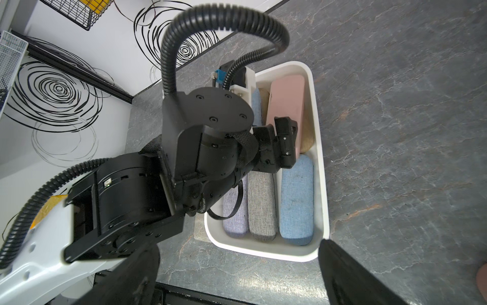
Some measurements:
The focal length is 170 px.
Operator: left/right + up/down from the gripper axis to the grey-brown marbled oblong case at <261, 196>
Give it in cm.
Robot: Shift 4.4 cm right and 14.6 cm down.
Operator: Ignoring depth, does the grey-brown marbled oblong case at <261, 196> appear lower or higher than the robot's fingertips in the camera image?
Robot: In the camera image, the grey-brown marbled oblong case at <261, 196> appears higher than the robot's fingertips.
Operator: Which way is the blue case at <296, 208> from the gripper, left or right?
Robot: Easy: right.
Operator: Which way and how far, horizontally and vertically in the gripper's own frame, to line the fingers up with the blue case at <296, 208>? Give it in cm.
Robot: It's 10.6 cm right and 14.1 cm down in the gripper's frame.
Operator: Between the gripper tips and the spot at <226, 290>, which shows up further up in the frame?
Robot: In the frame, the gripper tips appear further up.
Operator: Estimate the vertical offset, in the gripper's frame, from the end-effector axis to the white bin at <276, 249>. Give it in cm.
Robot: Shift 19.5 cm down.
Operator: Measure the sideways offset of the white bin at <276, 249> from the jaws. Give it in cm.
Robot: It comes to 6.6 cm right.
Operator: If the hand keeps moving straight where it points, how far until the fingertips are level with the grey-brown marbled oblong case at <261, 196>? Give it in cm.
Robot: Roughly 21.6 cm ahead of the tips.
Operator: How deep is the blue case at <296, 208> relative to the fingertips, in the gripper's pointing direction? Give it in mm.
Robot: Approximately 179 mm.
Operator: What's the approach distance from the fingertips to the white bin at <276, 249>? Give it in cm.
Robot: Something like 14.0 cm.
